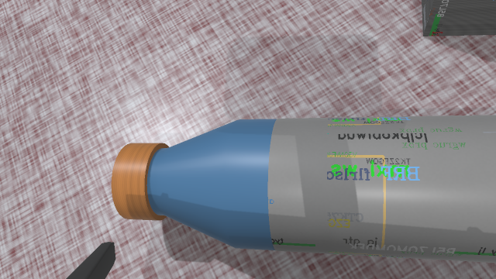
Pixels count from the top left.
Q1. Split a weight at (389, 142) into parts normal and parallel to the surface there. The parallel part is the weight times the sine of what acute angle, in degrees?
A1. 16

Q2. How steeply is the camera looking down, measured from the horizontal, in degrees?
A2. 64

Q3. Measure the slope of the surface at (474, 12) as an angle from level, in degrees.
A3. 90

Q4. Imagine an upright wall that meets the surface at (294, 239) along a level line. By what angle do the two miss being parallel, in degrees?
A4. 24

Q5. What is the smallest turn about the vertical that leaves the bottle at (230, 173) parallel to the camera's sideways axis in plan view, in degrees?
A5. 5

